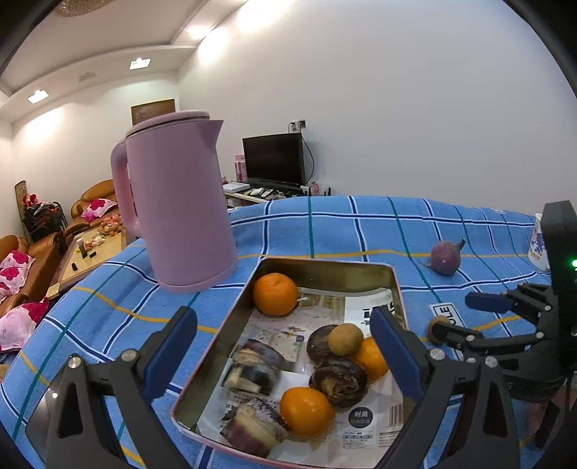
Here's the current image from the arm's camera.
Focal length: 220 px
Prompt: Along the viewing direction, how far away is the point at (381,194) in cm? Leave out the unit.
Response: 140.2

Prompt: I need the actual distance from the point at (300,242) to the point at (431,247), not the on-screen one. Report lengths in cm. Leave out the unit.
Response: 22.4

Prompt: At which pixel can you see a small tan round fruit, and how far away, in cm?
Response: (345,338), 13.9 centimetres

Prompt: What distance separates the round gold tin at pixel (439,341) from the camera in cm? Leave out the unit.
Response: Not in view.

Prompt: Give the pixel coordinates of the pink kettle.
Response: (180,202)

